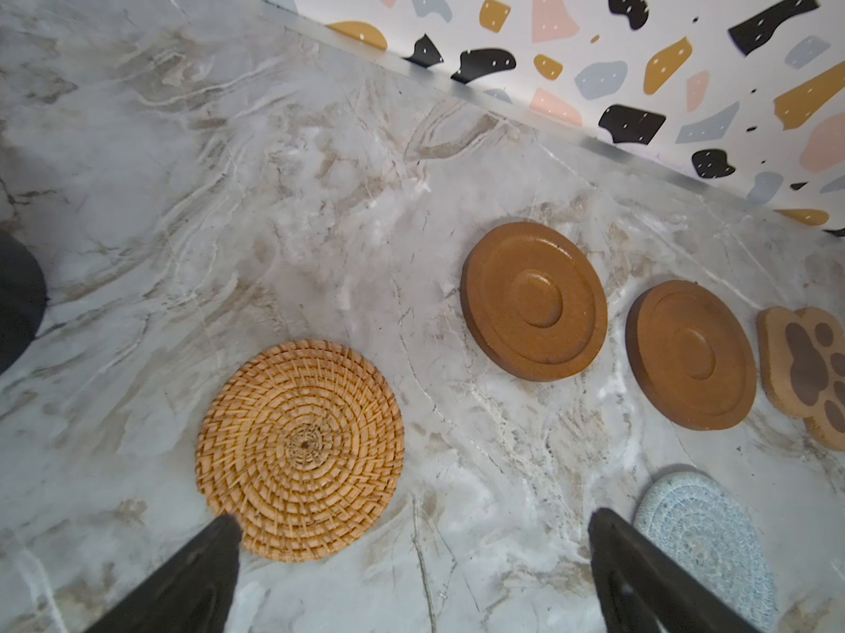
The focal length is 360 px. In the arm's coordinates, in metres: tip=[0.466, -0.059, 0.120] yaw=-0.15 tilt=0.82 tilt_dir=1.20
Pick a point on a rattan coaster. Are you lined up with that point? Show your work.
Rattan coaster: at (300, 449)
Where the gripper would land if lowered vertically: (362, 501)
Error right in the image ≈ -0.035 m
Error up in the image ≈ 0.025 m
Image right, in the arm's axes = (cos(yaw), sin(yaw)) = (cos(-0.15), sin(-0.15)) = (0.989, -0.149)
Image up, in the arm's axes = (-sin(yaw), cos(yaw)) = (0.149, 0.989)
Move = error right × image right + error up × image up = -0.035 × (0.989, -0.149) + 0.025 × (0.149, 0.989) = (-0.031, 0.030) m
Goal = tip + move = (0.466, -0.059) + (-0.031, 0.030) = (0.435, -0.029) m
Distance to move = √((-0.031)² + 0.030²) = 0.043 m
Lined up (within 0.02 m)? 0.043 ≥ 0.02, so no
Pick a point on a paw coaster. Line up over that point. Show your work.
Paw coaster: at (814, 370)
Where the gripper would land if lowered vertically: (362, 501)
Error right in the image ≈ 0.376 m
Error up in the image ≈ 0.085 m
Image right, in the arm's axes = (cos(yaw), sin(yaw)) = (cos(-0.15), sin(-0.15)) = (0.989, -0.149)
Image up, in the arm's axes = (-sin(yaw), cos(yaw)) = (0.149, 0.989)
Move = error right × image right + error up × image up = 0.376 × (0.989, -0.149) + 0.085 × (0.149, 0.989) = (0.385, 0.028) m
Goal = tip + move = (0.466, -0.059) + (0.385, 0.028) = (0.851, -0.031) m
Distance to move = √(0.385² + 0.028²) = 0.386 m
Already lined up (within 0.02 m)? 0.386 ≥ 0.02, so no
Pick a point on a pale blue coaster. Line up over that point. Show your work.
Pale blue coaster: at (691, 517)
Where the gripper would land if lowered vertically: (362, 501)
Error right in the image ≈ 0.217 m
Error up in the image ≈ -0.015 m
Image right, in the arm's axes = (cos(yaw), sin(yaw)) = (cos(-0.15), sin(-0.15)) = (0.989, -0.149)
Image up, in the arm's axes = (-sin(yaw), cos(yaw)) = (0.149, 0.989)
Move = error right × image right + error up × image up = 0.217 × (0.989, -0.149) + (-0.015) × (0.149, 0.989) = (0.212, -0.047) m
Goal = tip + move = (0.466, -0.059) + (0.212, -0.047) = (0.678, -0.106) m
Distance to move = √(0.212² + (-0.047)²) = 0.217 m
Already lined up (within 0.02 m)? 0.217 ≥ 0.02, so no
